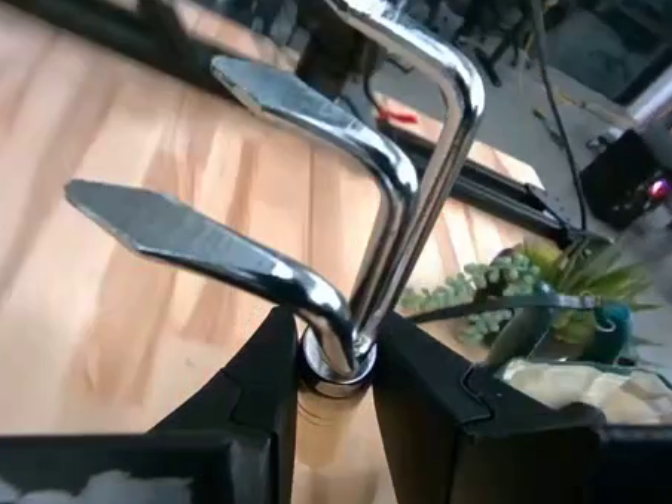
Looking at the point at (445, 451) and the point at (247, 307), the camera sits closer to the point at (445, 451).
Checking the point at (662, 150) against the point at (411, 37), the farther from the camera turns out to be the point at (662, 150).
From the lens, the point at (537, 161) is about 308.3cm away.
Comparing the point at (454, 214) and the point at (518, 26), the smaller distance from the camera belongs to the point at (454, 214).
